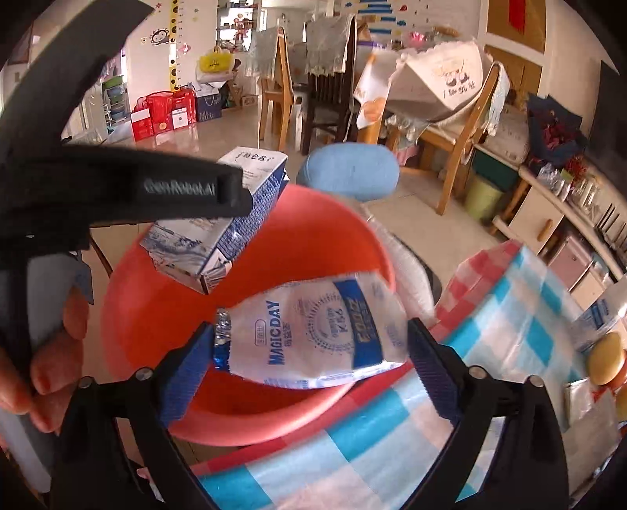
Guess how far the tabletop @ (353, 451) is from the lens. 12.6 centimeters
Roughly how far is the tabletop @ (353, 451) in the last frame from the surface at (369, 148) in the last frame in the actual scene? 51.8 centimeters
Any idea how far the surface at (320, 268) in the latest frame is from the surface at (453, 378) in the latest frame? 17.6 centimeters
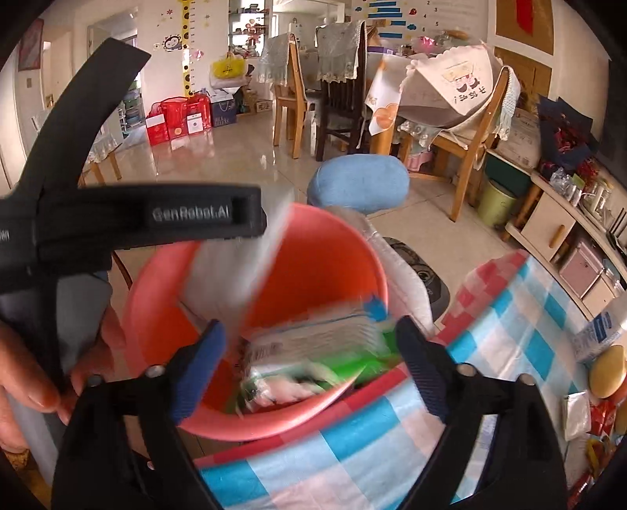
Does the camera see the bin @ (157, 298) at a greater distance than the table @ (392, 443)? Yes
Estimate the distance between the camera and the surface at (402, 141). 120.3 centimeters
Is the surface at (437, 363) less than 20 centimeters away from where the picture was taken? Yes
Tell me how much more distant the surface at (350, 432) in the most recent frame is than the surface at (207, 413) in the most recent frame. 3.3 centimeters
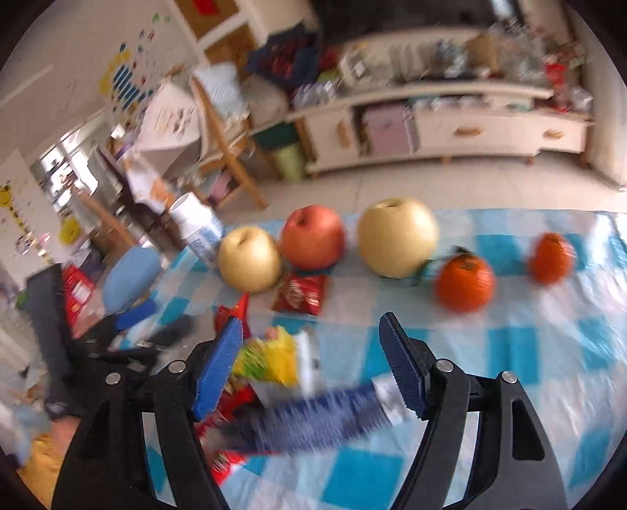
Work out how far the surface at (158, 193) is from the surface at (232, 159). 48.3 centimeters
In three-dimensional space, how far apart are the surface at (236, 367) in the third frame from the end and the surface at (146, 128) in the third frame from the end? 282.0 centimeters
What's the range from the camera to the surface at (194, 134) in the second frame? 222.2 centimeters
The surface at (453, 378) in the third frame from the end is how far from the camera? 6.3 centimeters
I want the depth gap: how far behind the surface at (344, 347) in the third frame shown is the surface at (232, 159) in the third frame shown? 99.9 centimeters
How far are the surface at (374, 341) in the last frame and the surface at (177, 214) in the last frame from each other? 26.8 centimeters
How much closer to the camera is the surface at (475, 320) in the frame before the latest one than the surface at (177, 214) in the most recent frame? 6.0 centimeters
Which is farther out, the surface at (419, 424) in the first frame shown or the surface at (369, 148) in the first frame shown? The surface at (369, 148) in the first frame shown
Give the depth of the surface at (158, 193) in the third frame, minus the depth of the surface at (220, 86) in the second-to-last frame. -101.6 centimeters
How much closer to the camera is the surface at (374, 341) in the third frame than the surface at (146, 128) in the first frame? 165.1 centimeters
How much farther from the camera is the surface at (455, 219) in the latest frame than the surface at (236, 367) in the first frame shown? 14.7 centimeters
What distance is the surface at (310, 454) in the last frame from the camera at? 14.0 centimeters
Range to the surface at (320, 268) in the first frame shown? 23.2 centimeters
